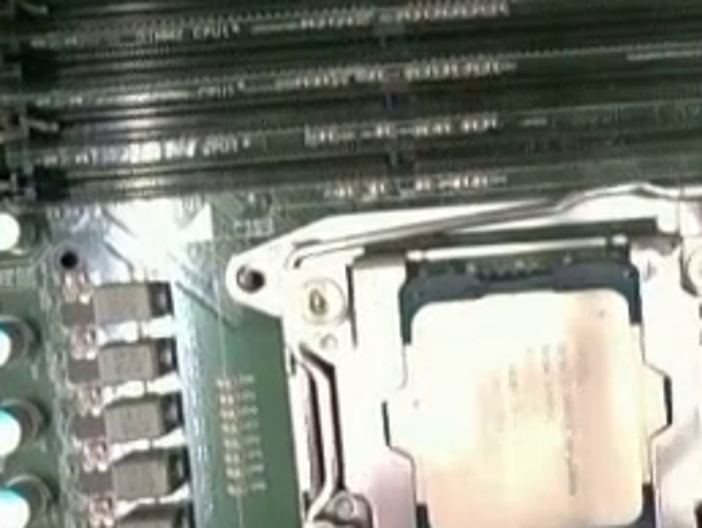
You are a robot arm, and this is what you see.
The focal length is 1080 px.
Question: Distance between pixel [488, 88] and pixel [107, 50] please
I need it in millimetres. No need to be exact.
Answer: 68 millimeters

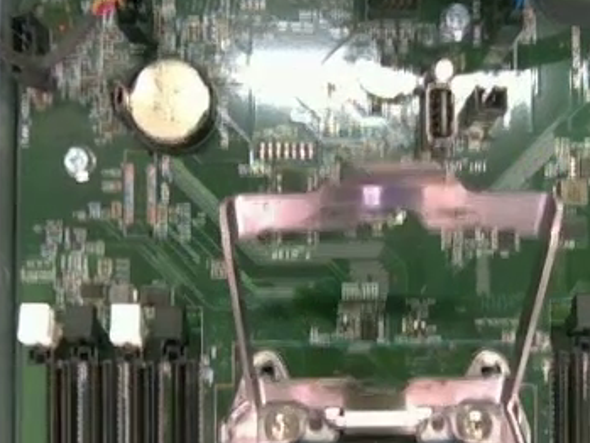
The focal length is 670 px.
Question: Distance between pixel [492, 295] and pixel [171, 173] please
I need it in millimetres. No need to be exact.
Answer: 87 millimeters

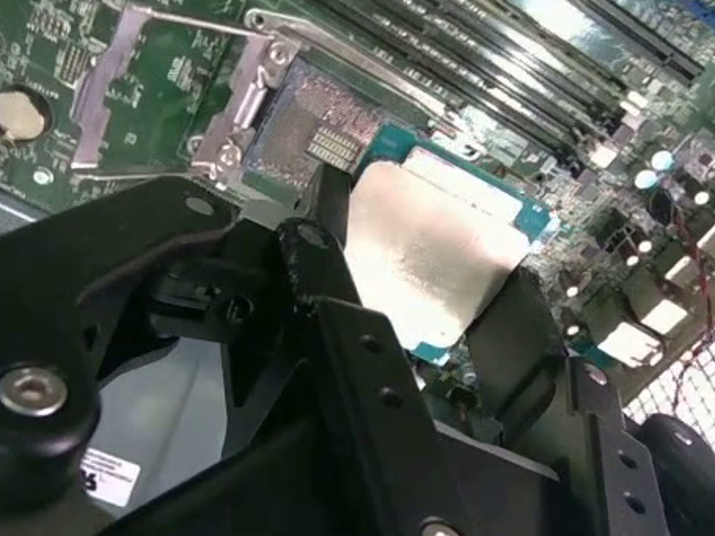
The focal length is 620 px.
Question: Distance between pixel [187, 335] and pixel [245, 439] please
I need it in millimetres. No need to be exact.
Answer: 20 millimeters

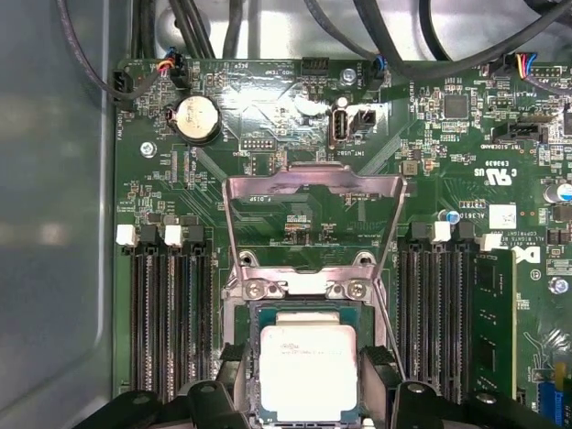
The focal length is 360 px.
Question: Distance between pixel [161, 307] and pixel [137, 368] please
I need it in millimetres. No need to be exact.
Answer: 31 millimeters

